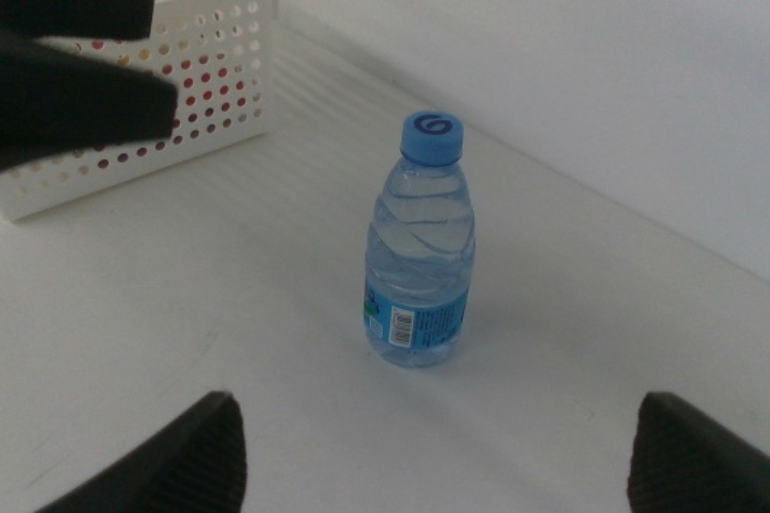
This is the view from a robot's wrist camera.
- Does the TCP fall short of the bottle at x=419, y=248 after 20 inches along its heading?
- no
